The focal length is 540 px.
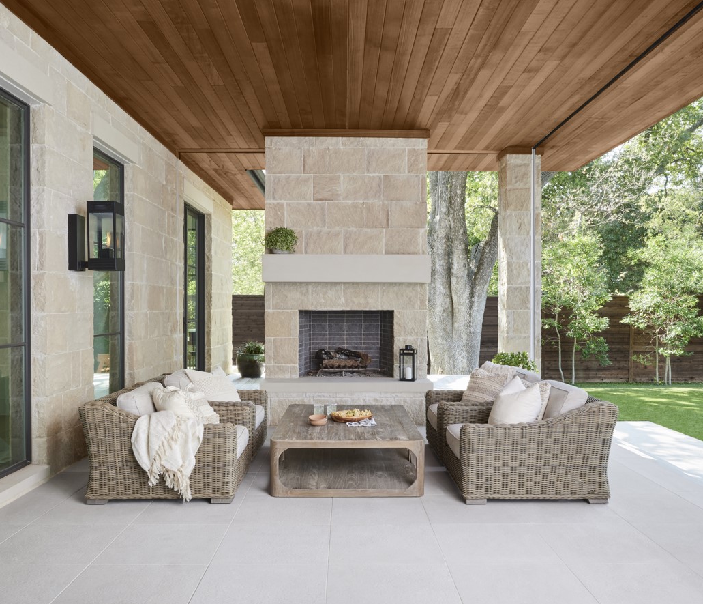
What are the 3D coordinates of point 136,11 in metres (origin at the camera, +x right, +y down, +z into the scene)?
(-1.34, -1.80, 3.34)

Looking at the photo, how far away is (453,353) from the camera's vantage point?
29.9 ft

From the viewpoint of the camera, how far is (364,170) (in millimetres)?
5750

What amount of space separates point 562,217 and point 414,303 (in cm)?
666

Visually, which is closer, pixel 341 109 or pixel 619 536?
pixel 619 536

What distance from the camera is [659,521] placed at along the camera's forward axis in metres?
3.14

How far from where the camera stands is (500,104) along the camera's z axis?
486 centimetres

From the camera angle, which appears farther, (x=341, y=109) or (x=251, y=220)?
(x=251, y=220)

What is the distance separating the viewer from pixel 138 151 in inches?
205

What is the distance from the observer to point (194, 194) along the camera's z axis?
731cm

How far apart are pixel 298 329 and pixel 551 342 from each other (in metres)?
5.88

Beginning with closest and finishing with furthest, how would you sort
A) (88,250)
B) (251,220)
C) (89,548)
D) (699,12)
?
1. (89,548)
2. (699,12)
3. (88,250)
4. (251,220)

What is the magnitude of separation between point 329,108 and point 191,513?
3.66 metres

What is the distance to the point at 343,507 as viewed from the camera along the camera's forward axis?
11.0 feet

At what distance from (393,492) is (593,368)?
7.61 meters

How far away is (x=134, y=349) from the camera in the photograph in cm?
512

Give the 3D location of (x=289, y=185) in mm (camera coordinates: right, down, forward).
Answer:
(-662, -1236, 5734)

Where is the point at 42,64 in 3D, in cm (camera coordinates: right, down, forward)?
(-209, -160, 363)

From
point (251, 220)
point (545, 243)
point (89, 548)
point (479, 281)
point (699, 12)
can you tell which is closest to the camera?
point (89, 548)

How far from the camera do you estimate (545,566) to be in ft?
8.47

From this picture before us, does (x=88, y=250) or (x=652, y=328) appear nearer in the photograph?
(x=88, y=250)

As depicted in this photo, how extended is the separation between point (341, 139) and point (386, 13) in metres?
2.39

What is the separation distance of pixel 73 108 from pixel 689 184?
1170cm
